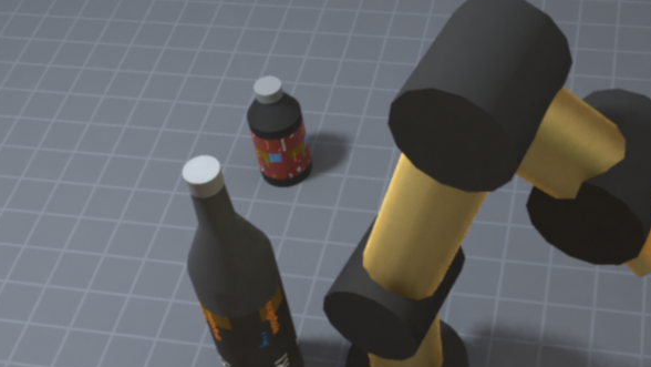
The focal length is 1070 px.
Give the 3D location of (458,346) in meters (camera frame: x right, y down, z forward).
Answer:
(0.128, 0.156, 1.028)

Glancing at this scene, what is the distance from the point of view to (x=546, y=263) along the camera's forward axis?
1.121 m

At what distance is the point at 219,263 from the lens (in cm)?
90.6

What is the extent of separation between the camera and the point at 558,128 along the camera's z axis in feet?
2.300

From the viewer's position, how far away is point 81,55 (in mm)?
1447

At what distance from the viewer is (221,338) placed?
38.59 inches

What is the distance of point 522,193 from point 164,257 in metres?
0.403

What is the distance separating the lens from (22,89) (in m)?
1.417

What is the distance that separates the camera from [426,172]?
0.711m

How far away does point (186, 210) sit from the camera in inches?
48.77

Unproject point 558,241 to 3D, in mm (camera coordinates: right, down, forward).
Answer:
(174, 43, 795)

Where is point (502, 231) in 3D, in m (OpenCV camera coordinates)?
(0.192, 0.052, 1.157)

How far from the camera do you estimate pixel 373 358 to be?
0.986m
